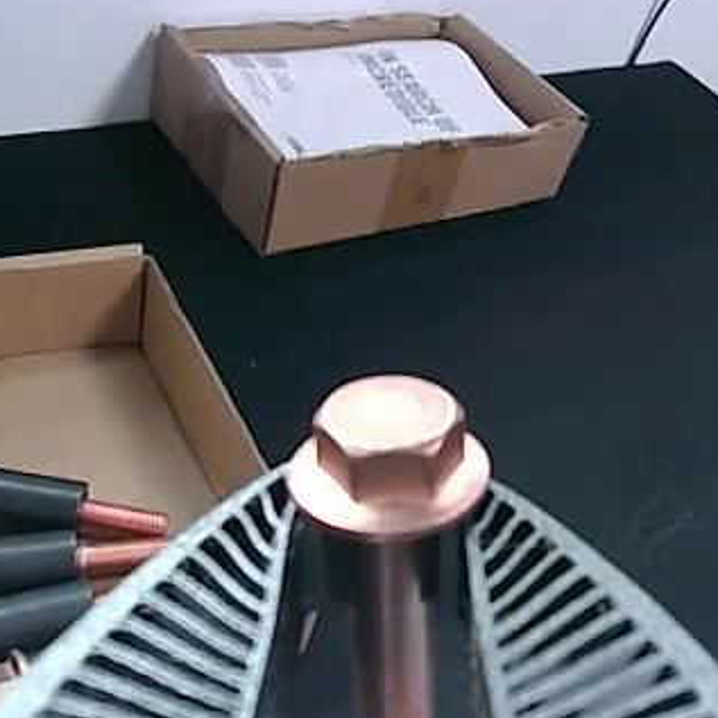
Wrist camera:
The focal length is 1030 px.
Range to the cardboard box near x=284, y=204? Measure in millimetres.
The cardboard box near x=284, y=204 sits about 462 mm away.

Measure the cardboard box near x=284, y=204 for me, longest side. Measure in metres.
It measures roughly 0.221 m.

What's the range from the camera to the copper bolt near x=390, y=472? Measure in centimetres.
Close to 10.7 cm.

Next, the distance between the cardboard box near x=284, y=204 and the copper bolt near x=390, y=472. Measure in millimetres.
Just about 368 mm.

